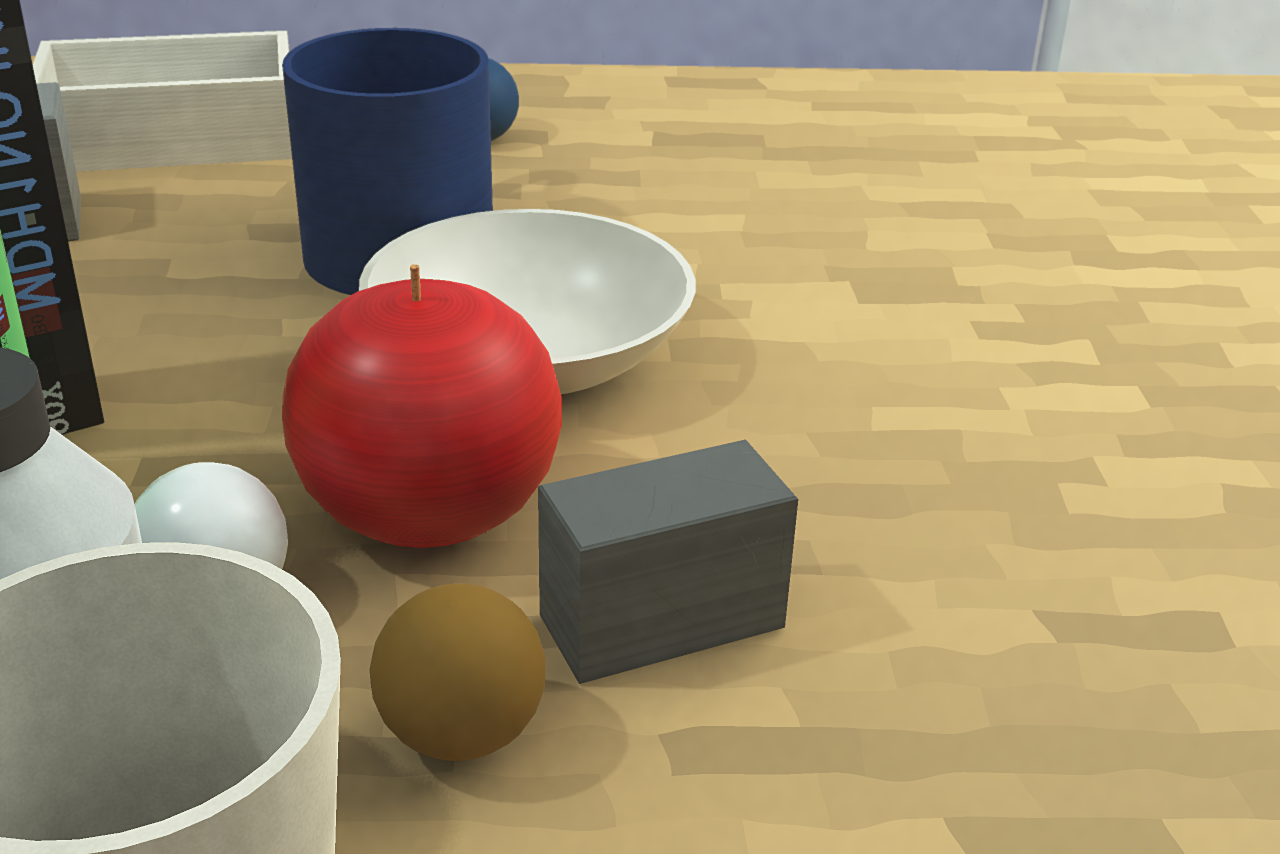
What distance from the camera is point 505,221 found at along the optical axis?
0.564 metres

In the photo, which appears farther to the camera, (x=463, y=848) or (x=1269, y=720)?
(x=1269, y=720)

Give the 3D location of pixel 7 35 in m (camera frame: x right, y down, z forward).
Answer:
(-0.177, -0.110, 0.417)

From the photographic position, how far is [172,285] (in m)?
0.573

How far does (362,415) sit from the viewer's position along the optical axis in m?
0.395

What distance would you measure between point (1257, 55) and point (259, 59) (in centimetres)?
132.4

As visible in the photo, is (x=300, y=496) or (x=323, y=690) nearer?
(x=323, y=690)

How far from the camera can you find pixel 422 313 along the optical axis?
0.407 meters

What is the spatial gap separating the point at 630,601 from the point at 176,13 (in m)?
3.131

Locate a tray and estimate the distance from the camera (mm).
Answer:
(171, 108), 655 mm

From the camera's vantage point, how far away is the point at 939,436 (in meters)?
0.498

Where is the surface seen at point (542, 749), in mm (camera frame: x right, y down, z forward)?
(-24, 81, 372)

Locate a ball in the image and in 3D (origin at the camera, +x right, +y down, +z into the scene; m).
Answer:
(457, 672), at (-0.042, 0.057, 0.343)

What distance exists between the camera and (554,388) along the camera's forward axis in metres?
0.426

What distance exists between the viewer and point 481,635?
34.7cm

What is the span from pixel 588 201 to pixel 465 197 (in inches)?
3.87

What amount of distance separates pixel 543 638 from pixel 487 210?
22.7cm

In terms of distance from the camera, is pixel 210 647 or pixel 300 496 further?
pixel 300 496

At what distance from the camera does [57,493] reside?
29.8 cm
